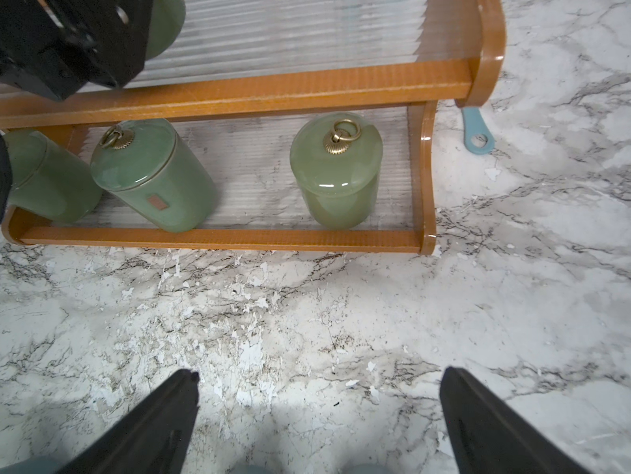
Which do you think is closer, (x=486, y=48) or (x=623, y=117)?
(x=486, y=48)

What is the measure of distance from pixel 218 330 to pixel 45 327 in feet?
0.702

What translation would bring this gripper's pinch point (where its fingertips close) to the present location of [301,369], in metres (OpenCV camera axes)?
(-0.013, 0.067, 0.156)

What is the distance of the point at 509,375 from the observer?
0.228 metres

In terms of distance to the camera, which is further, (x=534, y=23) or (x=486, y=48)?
(x=534, y=23)

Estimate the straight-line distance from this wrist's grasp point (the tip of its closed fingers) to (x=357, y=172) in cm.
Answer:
14.5

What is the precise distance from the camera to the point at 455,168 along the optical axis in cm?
29.7

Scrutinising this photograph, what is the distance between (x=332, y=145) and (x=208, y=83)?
9.3cm

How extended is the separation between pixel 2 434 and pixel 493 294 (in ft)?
1.671

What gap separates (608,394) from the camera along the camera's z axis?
0.215 m

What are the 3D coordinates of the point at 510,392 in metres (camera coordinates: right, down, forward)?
(0.163, 0.121, 0.225)

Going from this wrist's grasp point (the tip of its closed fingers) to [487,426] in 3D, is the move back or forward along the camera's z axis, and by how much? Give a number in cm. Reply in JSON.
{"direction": "back", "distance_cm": 2.6}

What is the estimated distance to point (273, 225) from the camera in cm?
30.0

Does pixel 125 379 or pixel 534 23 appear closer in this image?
pixel 125 379

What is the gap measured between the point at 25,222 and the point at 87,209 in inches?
3.10

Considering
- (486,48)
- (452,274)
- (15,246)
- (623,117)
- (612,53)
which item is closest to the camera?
(486,48)

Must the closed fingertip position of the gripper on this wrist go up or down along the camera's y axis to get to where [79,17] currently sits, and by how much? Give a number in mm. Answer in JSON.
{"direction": "up", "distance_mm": 137}

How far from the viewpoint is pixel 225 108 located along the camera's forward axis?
164 mm

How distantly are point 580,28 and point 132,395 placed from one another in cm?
65.6

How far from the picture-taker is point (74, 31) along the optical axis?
0.375ft

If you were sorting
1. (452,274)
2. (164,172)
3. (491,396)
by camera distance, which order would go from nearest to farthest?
(491,396), (164,172), (452,274)

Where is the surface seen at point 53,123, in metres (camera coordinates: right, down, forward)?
(-0.183, -0.074, 0.182)

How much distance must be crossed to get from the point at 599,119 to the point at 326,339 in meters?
0.370

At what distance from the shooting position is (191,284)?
0.295m

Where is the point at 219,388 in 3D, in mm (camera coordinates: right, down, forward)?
(-93, 136, 257)

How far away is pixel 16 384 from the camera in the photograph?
0.285m

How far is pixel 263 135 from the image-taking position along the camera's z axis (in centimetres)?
34.6
